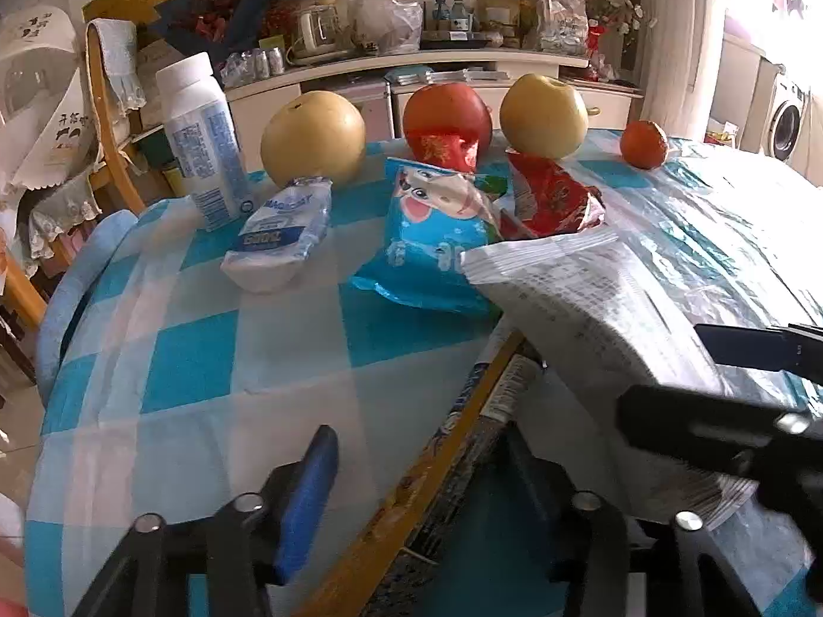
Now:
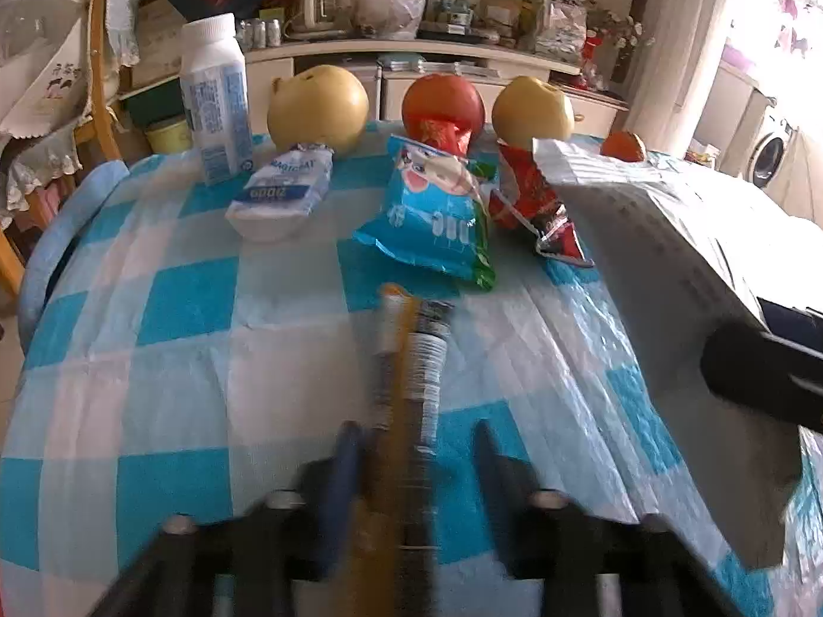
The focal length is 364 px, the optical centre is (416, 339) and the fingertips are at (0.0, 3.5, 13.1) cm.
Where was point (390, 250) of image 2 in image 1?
[393, 293]
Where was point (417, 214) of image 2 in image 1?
[420, 249]
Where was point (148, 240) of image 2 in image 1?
[151, 296]
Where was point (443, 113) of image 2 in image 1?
[444, 127]
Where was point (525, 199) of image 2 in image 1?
[543, 213]
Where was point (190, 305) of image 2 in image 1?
[192, 367]
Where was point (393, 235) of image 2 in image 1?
[395, 276]
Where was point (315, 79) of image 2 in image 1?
[302, 108]
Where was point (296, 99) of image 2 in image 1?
[286, 131]
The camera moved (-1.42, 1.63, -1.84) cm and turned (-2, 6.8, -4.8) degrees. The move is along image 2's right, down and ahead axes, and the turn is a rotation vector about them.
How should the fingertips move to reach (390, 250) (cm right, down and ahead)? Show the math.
In image 1: (393, 293)
Lens distortion: small
Corrected for the turn = (393, 293) rotated by (2, -6.8, 4.8) degrees = (353, 276)
Parallax in x = 353 - 390 = -37 px
Pixels from centre = 353 - 416 = -63 px
Depth = (focal length * move right - pixels from centre * move ahead) / parallax = (364 * (-1.42) - (-63) * (-1.84)) / (-37) = (-516.88 - 115.92) / (-37) = -632.8 / (-37) = 17.1 cm
Right of the camera = (x - centre x) * depth / focal length = (390 - 416) * 17.1 / 364 = -1.2 cm
Down from the camera = (y - centre y) * depth / focal length = (250 - 339) * 17.1 / 364 = -4.2 cm
Offset = (right, down, depth) - fingertips = (-1.2, -4.2, 17.1) - (0.0, 3.5, 13.1) = (-1.2, -7.7, 4.0) cm
Between the fingers? no
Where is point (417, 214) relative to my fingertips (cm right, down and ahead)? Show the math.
In image 1: (420, 249)
Lens distortion: small
Corrected for the turn = (420, 249) rotated by (2, -6.8, 4.8) degrees = (385, 234)
Parallax in x = 385 - 417 = -32 px
Pixels from centre = 385 - 416 = -31 px
Depth = (focal length * move right - pixels from centre * move ahead) / parallax = (364 * (-1.42) - (-31) * (-1.84)) / (-32) = (-516.88 - 57.04) / (-32) = -573.92 / (-32) = 17.9 cm
Right of the camera ≈ 0.0 cm
Down from the camera ≈ -6.4 cm
Offset = (right, down, depth) - fingertips = (0.0, -6.4, 17.9) - (0.0, 3.5, 13.1) = (0.0, -9.9, 4.8) cm
Between the fingers? no
